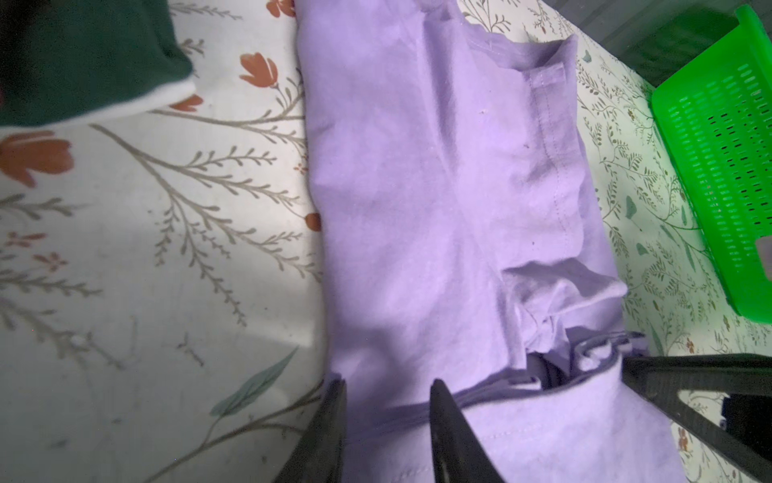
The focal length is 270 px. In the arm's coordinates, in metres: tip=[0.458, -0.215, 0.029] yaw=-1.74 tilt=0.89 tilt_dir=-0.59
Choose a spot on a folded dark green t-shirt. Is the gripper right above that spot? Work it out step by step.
Folded dark green t-shirt: at (83, 54)
Spot straight below the gripper: (376, 395)
Gap right in the image ≈ -0.087 m
Gap up in the image ≈ 0.074 m
Image right, in the arm's axes = (cos(yaw), sin(yaw)) = (cos(-1.74), sin(-1.74)) = (-0.168, -0.986)
Image up, in the arm's axes = (-sin(yaw), cos(yaw)) = (0.986, -0.168)
Move = gap right × image right + gap up × image up = -0.087 × (-0.168, -0.986) + 0.074 × (0.986, -0.168) = (0.088, 0.073) m
Goal = tip + move = (0.458, -0.215) + (0.088, 0.073) = (0.546, -0.142) m
Distance to move = √(0.088² + 0.073²) = 0.114 m
Lined up (within 0.02 m)? 0.114 ≥ 0.02, so no
